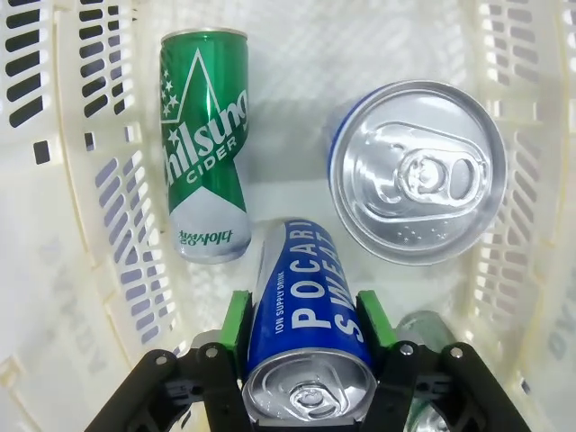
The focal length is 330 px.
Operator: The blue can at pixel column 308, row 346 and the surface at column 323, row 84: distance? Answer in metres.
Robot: ~0.159m
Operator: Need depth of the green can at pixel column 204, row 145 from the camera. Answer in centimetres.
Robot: ~16.6cm
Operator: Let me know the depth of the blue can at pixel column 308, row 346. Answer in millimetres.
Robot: ~101mm
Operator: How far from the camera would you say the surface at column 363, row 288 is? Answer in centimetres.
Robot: ~24.0cm
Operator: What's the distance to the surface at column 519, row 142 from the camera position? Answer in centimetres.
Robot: ~14.8cm
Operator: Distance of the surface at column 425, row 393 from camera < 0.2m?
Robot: yes
